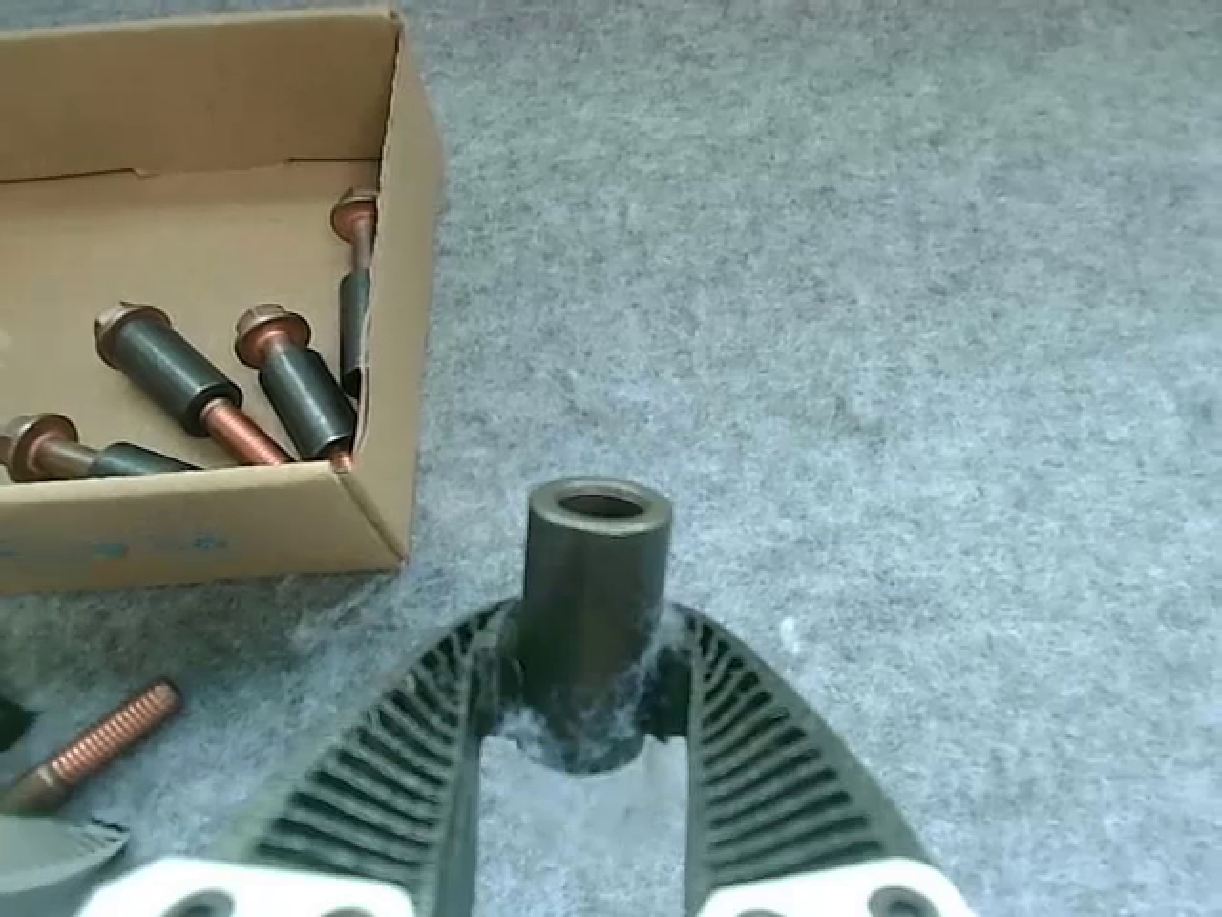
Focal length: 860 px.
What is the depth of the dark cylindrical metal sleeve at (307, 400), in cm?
21.8
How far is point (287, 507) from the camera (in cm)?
18.5
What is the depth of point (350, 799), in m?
0.086
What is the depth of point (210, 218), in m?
0.278
